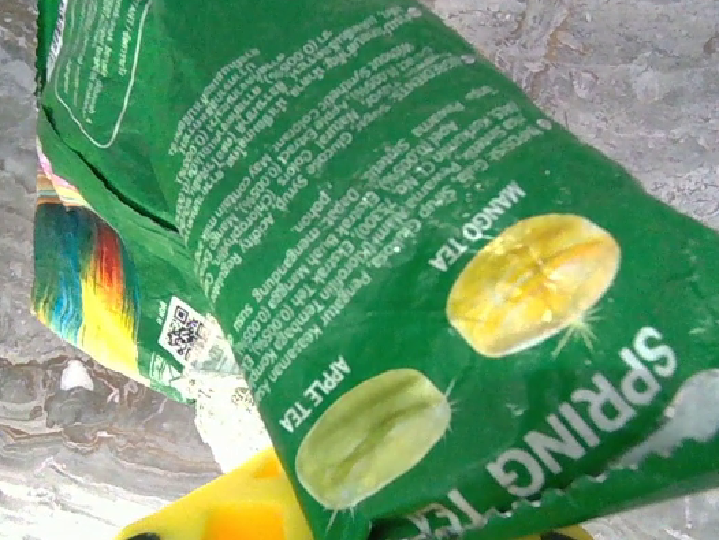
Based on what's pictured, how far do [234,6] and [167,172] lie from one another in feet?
0.09

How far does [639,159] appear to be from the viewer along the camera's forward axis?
0.26m

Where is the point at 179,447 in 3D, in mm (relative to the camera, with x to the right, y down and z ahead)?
(-98, 97, 287)

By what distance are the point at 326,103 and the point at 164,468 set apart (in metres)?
0.27

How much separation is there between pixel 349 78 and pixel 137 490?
0.954 ft

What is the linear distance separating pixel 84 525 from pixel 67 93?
284 millimetres

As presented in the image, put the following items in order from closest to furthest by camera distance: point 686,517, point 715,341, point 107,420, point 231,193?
point 715,341
point 231,193
point 686,517
point 107,420

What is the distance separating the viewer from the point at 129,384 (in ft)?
0.96

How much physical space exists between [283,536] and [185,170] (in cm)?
5.3

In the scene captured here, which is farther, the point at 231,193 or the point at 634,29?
the point at 634,29

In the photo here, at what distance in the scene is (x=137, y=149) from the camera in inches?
3.42

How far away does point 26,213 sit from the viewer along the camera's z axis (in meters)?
0.31

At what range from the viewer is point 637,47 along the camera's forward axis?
0.851 feet

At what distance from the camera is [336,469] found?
6.1 centimetres

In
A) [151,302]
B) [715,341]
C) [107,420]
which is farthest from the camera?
[107,420]

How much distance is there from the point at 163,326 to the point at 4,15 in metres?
0.33

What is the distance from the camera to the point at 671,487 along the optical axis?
53 mm

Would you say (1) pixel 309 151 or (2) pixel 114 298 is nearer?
(1) pixel 309 151

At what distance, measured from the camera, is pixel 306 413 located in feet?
0.20

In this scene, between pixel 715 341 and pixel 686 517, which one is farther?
pixel 686 517

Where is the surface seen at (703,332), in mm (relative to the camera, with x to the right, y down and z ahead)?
(32, 6, 51)

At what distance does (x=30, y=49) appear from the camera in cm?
31.6

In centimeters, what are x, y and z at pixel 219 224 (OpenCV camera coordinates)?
(-1.9, -0.6, 7.3)
